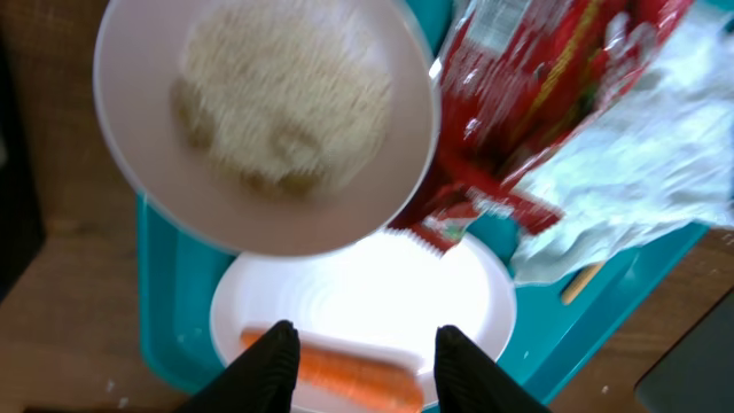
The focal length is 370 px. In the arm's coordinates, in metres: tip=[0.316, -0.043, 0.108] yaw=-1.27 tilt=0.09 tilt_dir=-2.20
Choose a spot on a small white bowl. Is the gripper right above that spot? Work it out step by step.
Small white bowl: at (250, 224)
Where the gripper would land: (356, 178)
Offset right in the picture ≈ -0.049 m
Offset up in the picture ≈ -0.015 m
Picture right, in the arm's axes = (cos(yaw), sin(yaw)) = (cos(-1.27), sin(-1.27)) = (0.296, -0.955)
Picture up, in the arm's axes = (-sin(yaw), cos(yaw)) = (0.955, 0.296)
Move = offset right × picture right + offset up × picture up = -0.049 × (0.296, -0.955) + (-0.015) × (0.955, 0.296) = (-0.029, 0.042) m
New position = tip + move = (0.316, -0.043) + (-0.029, 0.042) = (0.287, -0.001) m
Length of the move = √((-0.029)² + 0.042²) = 0.051 m
Lined up (within 0.02 m)? 0.051 ≥ 0.02, so no
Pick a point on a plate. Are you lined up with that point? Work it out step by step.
Plate: at (368, 297)
Where the gripper would land: (356, 178)
Offset right in the picture ≈ 0.008 m
Offset up in the picture ≈ -0.093 m
Picture right, in the arm's axes = (cos(yaw), sin(yaw)) = (cos(-1.27), sin(-1.27)) = (0.296, -0.955)
Picture up, in the arm's axes = (-sin(yaw), cos(yaw)) = (0.955, 0.296)
Move = offset right × picture right + offset up × picture up = 0.008 × (0.296, -0.955) + (-0.093) × (0.955, 0.296) = (-0.086, -0.035) m
New position = tip + move = (0.316, -0.043) + (-0.086, -0.035) = (0.230, -0.078) m
Length of the move = √((-0.086)² + (-0.035)²) = 0.093 m
Lined up (within 0.02 m)? 0.093 ≥ 0.02, so no
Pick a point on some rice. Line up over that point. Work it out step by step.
Rice: at (281, 91)
Where the gripper would land: (356, 178)
Offset right in the picture ≈ -0.032 m
Offset up in the picture ≈ 0.040 m
Picture right, in the arm's axes = (cos(yaw), sin(yaw)) = (cos(-1.27), sin(-1.27)) = (0.296, -0.955)
Picture up, in the arm's axes = (-sin(yaw), cos(yaw)) = (0.955, 0.296)
Move = offset right × picture right + offset up × picture up = -0.032 × (0.296, -0.955) + 0.040 × (0.955, 0.296) = (0.029, 0.042) m
New position = tip + move = (0.316, -0.043) + (0.029, 0.042) = (0.345, -0.001) m
Length of the move = √(0.029² + 0.042²) = 0.051 m
Lined up before the move (within 0.02 m)? 0.051 ≥ 0.02, so no
